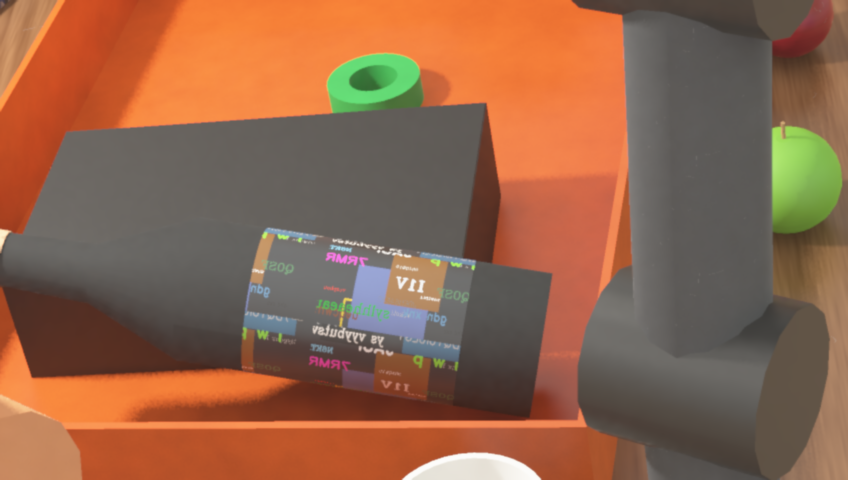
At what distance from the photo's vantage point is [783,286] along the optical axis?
1203 millimetres

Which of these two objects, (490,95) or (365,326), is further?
(490,95)

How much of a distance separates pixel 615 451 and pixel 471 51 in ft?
1.375

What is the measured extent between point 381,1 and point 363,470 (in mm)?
547

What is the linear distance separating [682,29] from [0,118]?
0.672 m

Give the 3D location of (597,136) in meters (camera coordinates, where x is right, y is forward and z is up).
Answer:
(0.108, 1.348, 0.064)

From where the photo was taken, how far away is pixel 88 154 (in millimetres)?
1289

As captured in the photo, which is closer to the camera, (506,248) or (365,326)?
(365,326)

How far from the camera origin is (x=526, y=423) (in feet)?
3.367

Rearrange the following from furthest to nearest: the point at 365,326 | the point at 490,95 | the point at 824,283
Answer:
the point at 490,95
the point at 824,283
the point at 365,326

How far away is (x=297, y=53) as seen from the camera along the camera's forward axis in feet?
4.877

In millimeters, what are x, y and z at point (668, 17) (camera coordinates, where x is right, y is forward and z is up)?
(86, 764, 78)

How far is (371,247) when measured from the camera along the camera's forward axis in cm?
112.0

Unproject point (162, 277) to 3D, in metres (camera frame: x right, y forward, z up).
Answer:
(-0.133, 1.103, -0.019)

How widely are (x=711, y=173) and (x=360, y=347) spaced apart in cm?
34.2

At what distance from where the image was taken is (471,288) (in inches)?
43.27

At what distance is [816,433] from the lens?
3.616ft

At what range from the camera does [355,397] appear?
1.176m

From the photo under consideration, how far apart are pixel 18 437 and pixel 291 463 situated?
21.6 centimetres

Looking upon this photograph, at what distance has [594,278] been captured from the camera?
4.036 ft

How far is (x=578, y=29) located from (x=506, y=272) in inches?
15.10

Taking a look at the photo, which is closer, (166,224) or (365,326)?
(365,326)

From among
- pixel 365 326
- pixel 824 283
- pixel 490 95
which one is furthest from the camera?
pixel 490 95
